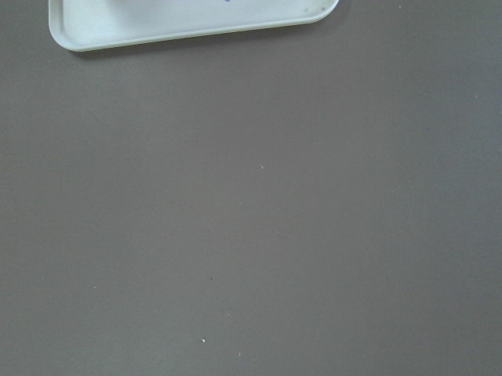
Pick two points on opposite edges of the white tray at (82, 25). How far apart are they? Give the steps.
Physical size ~ 25.3 cm
Edges: (49, 25), (285, 25)
Apparent size = 285 - 49 = 236 px
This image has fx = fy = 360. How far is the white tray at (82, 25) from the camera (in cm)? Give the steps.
Depth = focal length * physical size / apparent size = 360 * 25.3 / 236 = 38.6 cm
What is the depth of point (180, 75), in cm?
37.7
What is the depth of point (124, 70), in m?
0.385
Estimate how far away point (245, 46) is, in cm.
36.9
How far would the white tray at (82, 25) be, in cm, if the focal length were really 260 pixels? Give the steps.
Depth = focal length * physical size / apparent size = 260 * 25.3 / 236 = 27.9 cm
